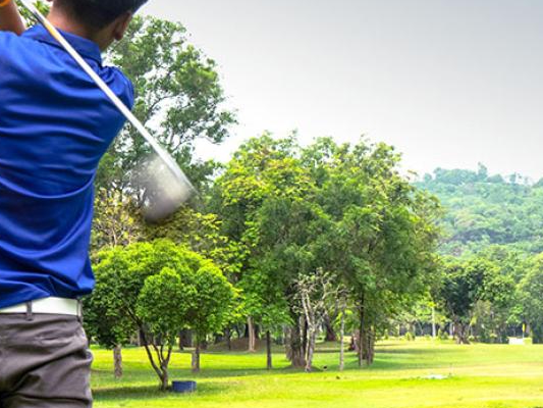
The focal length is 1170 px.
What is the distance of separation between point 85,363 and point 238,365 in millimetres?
56592

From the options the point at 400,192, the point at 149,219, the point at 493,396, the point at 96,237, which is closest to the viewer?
the point at 149,219

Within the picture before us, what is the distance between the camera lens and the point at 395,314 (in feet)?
201

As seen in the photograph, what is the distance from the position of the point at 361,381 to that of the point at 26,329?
40.5 m

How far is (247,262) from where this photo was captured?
5334 cm

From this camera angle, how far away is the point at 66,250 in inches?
98.7

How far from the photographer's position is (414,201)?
60.9 metres

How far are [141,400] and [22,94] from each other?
32244 mm

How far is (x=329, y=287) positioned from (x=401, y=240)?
164 inches

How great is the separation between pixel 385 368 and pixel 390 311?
12.2ft

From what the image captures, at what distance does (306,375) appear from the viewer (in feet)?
156

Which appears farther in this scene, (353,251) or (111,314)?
(353,251)

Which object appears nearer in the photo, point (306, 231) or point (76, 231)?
point (76, 231)

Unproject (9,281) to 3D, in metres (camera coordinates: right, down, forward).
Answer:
(-0.54, 0.16, 2.38)

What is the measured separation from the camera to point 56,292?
248cm

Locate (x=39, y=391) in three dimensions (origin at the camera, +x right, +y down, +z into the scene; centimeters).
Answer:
(-48, 39, 241)

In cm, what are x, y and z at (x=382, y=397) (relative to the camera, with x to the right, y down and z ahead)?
(323, 562, 3409)

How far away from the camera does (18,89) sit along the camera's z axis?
95.8 inches

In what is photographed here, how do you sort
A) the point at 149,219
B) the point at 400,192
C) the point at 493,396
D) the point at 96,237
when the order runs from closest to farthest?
the point at 149,219, the point at 493,396, the point at 96,237, the point at 400,192

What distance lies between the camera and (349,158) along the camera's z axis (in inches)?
2419

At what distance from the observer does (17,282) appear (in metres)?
2.39

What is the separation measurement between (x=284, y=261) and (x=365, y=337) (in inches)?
477
